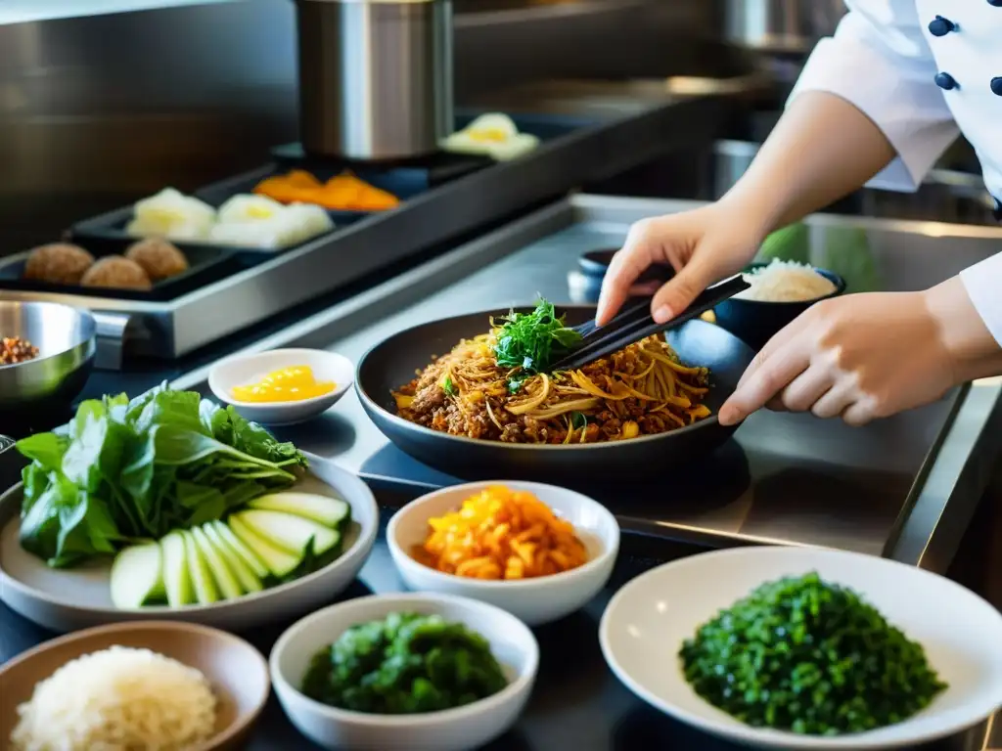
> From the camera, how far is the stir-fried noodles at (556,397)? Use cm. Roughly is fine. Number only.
140
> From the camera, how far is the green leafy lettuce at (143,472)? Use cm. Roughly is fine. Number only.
124
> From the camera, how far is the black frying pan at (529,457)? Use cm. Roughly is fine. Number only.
131
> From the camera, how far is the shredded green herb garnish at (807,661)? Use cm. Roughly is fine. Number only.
111
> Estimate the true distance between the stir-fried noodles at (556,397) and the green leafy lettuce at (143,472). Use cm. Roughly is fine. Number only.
31
